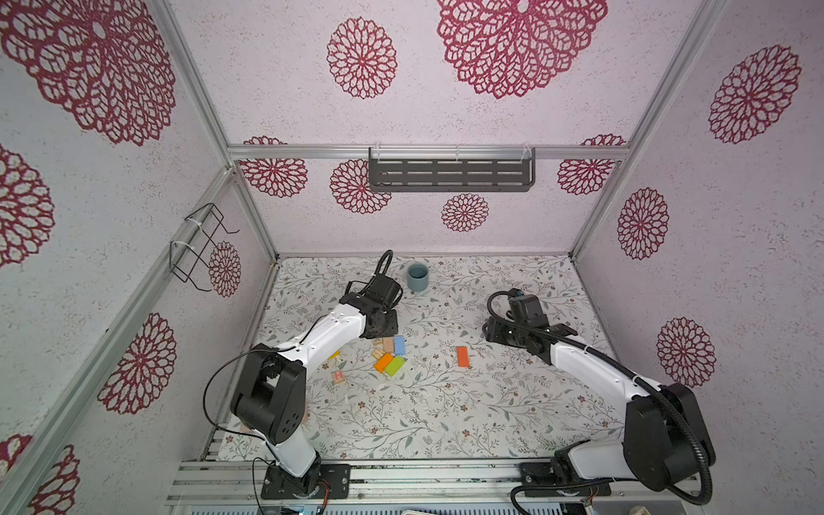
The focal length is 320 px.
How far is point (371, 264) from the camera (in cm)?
121.8
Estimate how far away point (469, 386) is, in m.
0.909
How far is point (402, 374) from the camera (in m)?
0.933
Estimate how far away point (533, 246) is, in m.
1.275
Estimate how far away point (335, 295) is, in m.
1.119
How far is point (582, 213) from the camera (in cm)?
115.3
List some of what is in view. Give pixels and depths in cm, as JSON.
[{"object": "teal cup", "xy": [417, 280], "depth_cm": 110.4}, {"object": "green rectangular block", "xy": [392, 368], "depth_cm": 93.6}, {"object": "orange rectangular block", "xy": [386, 359], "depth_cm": 95.6}]
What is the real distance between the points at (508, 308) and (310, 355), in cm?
76.8
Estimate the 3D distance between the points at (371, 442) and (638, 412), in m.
0.608
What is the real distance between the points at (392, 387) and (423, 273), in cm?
39.1
